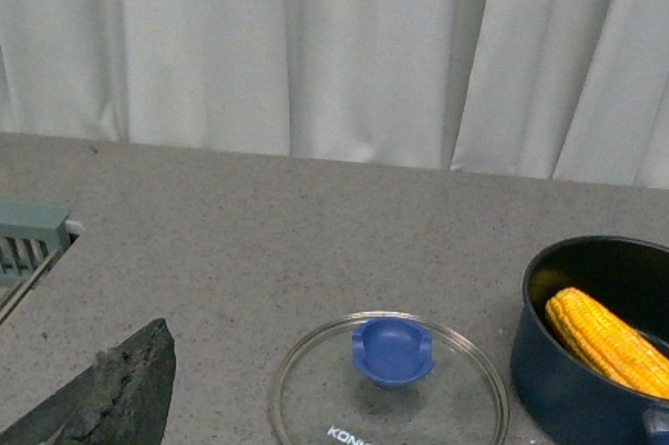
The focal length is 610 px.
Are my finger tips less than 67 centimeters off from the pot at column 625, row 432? Yep.
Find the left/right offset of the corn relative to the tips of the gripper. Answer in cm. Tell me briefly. Close to 14.8 centimeters right.
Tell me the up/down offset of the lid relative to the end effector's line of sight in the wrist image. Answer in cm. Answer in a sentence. Jog 26.2 centimeters down.
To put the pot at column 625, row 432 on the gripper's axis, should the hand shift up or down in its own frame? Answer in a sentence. The gripper should go down.
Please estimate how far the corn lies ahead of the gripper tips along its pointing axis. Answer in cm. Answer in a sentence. That'd be 25.7 centimeters.
